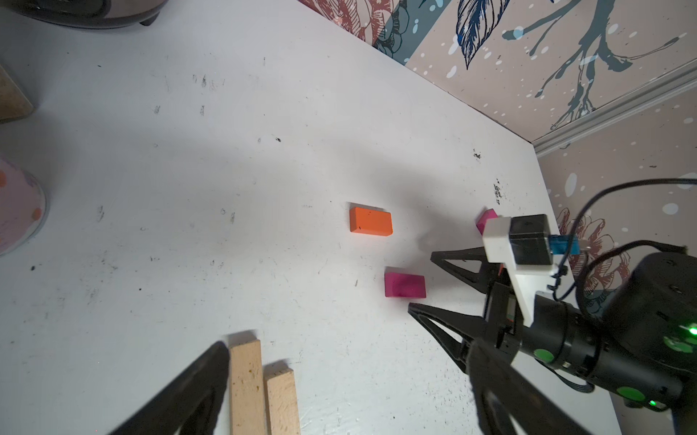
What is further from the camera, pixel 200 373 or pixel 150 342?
pixel 150 342

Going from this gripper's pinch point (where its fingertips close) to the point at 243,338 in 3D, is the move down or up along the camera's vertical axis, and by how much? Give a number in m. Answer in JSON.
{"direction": "down", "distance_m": 0.058}

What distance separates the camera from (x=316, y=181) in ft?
1.031

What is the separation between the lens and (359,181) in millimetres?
352

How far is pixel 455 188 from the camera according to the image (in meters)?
0.475

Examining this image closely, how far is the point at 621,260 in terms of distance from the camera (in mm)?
601

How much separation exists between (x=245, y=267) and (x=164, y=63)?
0.724 feet

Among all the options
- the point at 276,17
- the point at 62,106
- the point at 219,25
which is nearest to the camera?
the point at 62,106

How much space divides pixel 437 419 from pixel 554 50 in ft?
2.322

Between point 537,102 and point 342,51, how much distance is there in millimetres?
575

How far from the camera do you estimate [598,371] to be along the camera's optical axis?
0.208 m

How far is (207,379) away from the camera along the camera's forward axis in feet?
0.264

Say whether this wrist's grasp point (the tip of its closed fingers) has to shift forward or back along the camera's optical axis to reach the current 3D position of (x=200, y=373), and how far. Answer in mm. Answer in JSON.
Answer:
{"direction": "back", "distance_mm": 18}

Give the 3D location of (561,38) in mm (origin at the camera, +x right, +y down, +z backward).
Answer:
(451, -343, -512)

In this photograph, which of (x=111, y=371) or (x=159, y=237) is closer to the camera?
(x=111, y=371)

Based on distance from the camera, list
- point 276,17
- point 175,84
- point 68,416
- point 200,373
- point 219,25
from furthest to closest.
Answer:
1. point 276,17
2. point 219,25
3. point 175,84
4. point 68,416
5. point 200,373

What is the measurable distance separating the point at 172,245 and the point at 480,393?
243 mm

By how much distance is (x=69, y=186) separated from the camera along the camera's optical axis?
0.194 metres

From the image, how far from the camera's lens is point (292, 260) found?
26.9 centimetres

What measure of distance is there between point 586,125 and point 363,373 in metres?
0.892

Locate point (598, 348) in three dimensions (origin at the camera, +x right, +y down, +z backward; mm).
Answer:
(217, 110, -210)

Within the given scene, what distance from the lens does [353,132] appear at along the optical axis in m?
0.376

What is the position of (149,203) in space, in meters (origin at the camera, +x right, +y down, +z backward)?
(-0.176, -0.008, -0.217)

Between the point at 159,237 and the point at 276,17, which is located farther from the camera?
the point at 276,17

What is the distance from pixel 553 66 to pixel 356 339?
71.6 centimetres

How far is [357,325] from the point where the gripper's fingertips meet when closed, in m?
0.204

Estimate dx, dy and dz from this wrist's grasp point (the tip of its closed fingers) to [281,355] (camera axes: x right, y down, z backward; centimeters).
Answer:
(-6.3, 7.9, -14.2)
